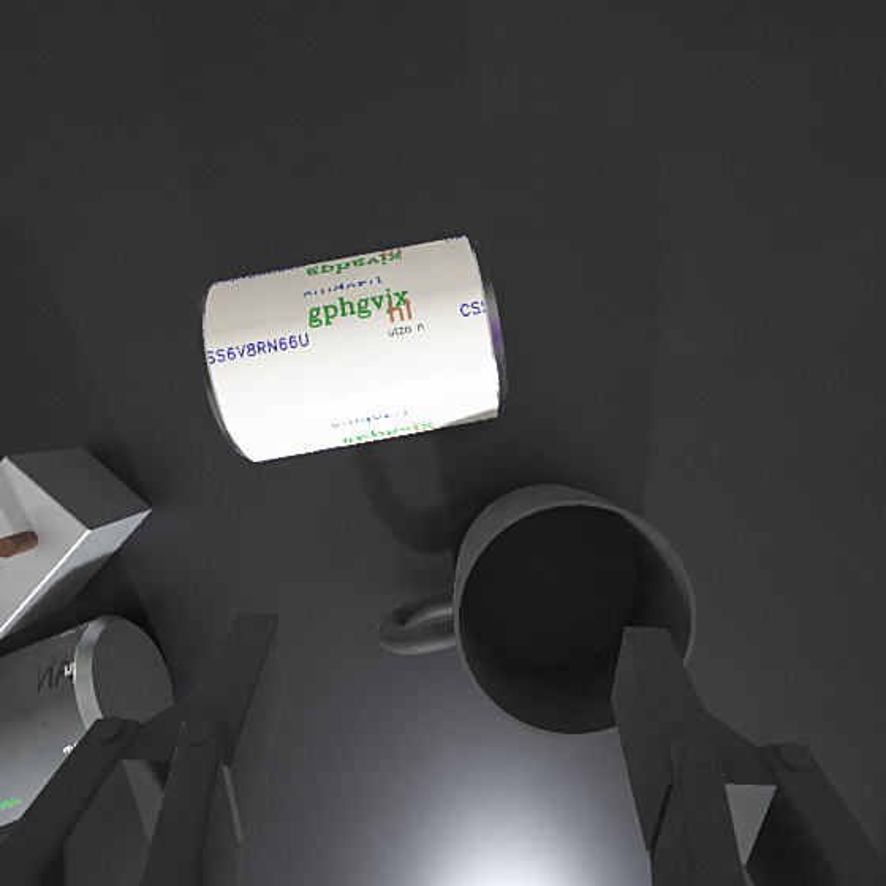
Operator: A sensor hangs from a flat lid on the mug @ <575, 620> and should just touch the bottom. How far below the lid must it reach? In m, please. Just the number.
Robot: 0.06
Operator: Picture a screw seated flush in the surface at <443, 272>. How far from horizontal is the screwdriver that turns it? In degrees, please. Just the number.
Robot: 59
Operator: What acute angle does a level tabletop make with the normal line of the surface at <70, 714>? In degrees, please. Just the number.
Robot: 79
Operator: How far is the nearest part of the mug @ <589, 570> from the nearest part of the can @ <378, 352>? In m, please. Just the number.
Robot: 0.03
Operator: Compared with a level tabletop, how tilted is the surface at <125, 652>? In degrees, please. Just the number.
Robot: 90
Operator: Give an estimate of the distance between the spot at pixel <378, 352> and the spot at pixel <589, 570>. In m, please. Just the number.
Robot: 0.15
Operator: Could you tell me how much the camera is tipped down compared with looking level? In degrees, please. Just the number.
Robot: 87
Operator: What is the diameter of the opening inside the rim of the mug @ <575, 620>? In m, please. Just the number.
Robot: 0.09
